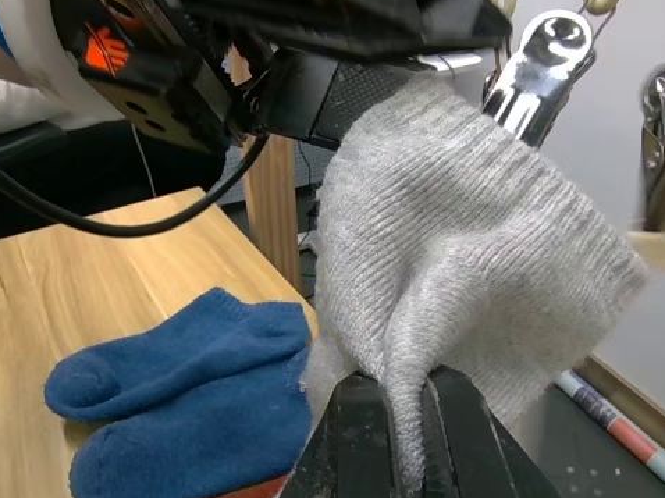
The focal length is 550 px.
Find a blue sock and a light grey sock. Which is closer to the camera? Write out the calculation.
Blue sock: pixel (220, 337), depth ~ 38.8 cm
Light grey sock: pixel (468, 260), depth ~ 9.4 cm
Depths: 9.4 < 38.8
Answer: light grey sock
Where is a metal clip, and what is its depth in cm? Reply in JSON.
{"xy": [526, 98], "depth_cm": 11.1}
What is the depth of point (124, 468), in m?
0.30
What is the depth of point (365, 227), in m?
0.10
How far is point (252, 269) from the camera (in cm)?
46.5
